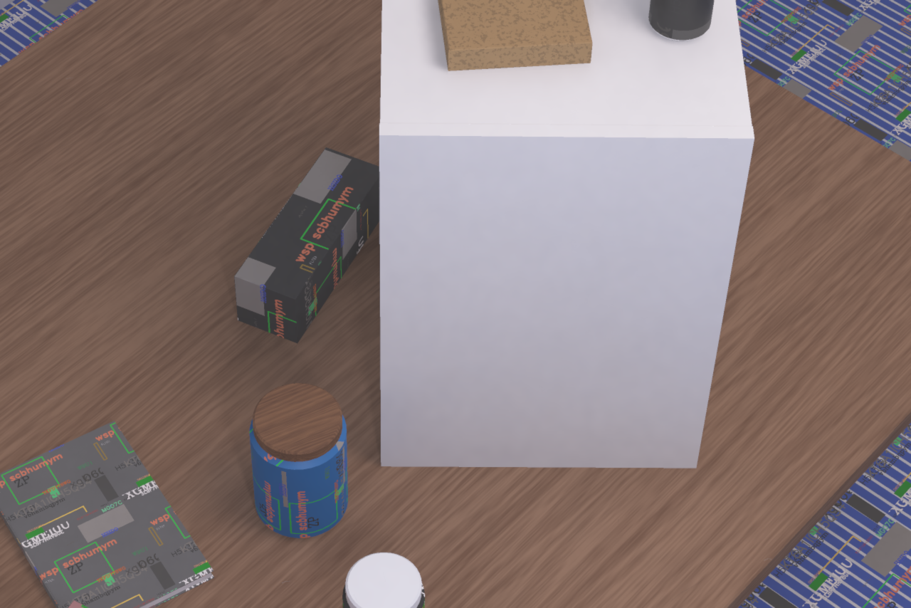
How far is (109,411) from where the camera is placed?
7.243ft

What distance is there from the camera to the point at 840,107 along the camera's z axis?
11.414ft

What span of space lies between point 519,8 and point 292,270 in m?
0.46

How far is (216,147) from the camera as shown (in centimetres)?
244.1

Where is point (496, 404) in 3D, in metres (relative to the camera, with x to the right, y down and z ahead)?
(0.038, 0.094, 2.100)

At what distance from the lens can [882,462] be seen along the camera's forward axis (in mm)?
3044

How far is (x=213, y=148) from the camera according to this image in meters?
2.44

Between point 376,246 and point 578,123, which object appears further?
point 376,246

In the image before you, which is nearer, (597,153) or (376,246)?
(597,153)

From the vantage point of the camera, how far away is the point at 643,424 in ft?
6.97

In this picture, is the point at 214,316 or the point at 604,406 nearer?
the point at 604,406

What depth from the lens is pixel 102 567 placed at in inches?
81.75

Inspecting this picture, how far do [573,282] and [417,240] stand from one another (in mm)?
147

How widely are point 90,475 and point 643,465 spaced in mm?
529

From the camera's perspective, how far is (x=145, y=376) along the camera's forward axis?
223.6cm

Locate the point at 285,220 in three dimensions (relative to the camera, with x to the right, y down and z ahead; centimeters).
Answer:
(-17.1, -8.4, 228.1)

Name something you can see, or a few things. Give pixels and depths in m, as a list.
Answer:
- box (309, 245): 2.259 m

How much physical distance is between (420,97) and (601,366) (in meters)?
0.34
